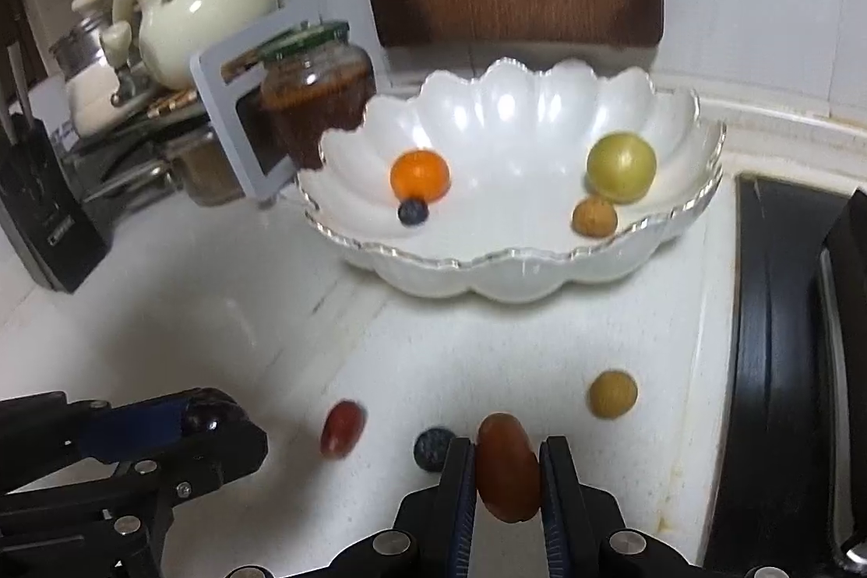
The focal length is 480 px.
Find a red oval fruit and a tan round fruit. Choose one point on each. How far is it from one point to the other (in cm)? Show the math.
Red oval fruit: at (341, 428), depth ≈ 22.0 cm
Tan round fruit: at (611, 394), depth ≈ 21.1 cm
Gap across the image ≈ 12.9 cm
Depth gap = 22.0 - 21.1 = 0.9 cm
Total distance = √(gap across the image² + depth gap²) = √(12.9² + 0.9²) = 12.9 cm
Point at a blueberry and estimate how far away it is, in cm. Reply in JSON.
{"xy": [432, 449], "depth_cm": 20.8}
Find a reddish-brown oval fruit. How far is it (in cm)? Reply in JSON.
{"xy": [506, 474], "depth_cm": 11.5}
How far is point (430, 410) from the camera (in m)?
0.24
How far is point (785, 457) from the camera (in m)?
0.19
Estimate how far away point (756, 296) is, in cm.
25.6
